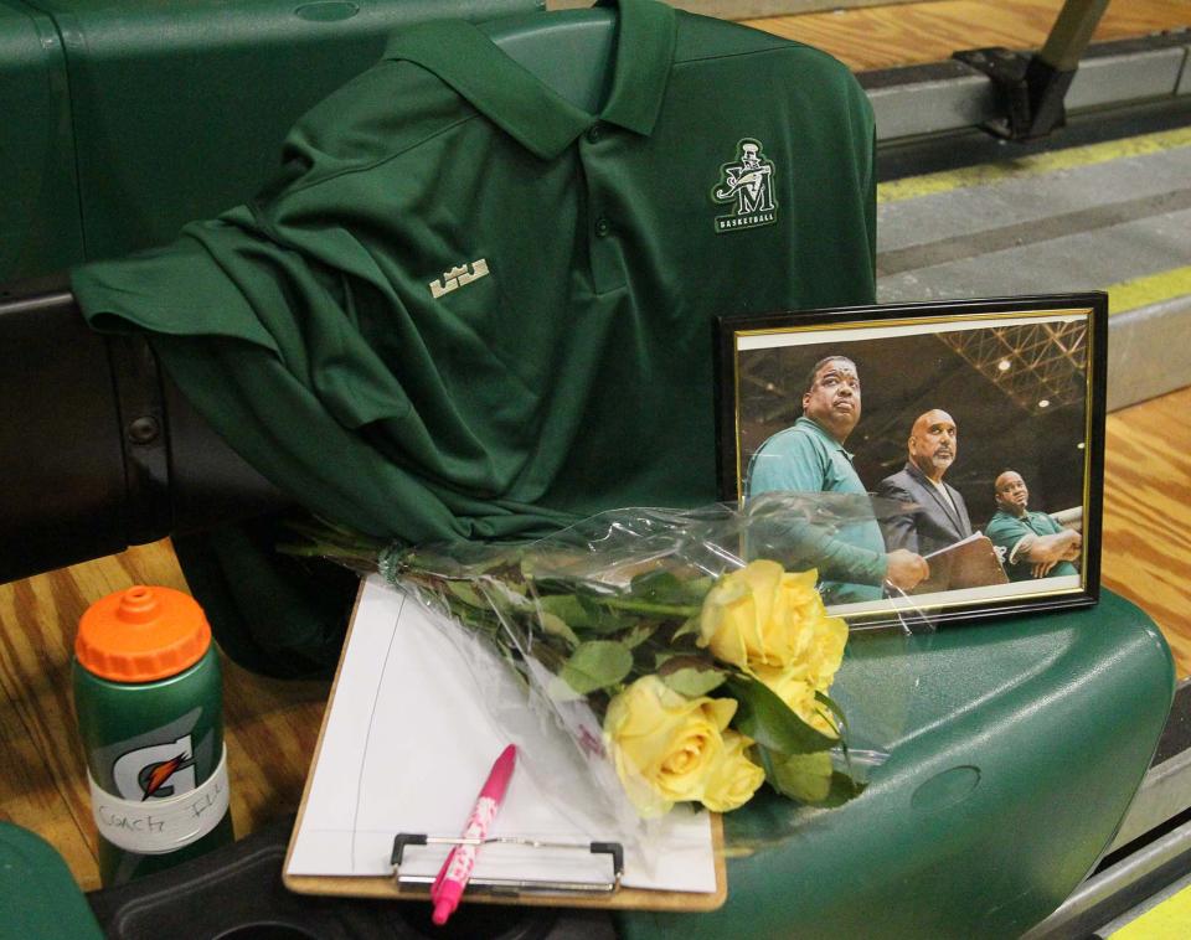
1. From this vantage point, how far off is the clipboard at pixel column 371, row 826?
around 1.16 m
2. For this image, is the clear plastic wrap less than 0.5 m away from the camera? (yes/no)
no
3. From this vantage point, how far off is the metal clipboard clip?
around 1.12 m
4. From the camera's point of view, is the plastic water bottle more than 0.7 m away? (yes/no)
yes
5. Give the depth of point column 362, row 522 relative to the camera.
around 1.33 m
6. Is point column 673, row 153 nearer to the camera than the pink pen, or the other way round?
the pink pen
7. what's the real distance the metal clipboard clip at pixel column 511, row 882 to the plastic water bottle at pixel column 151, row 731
around 0.22 m
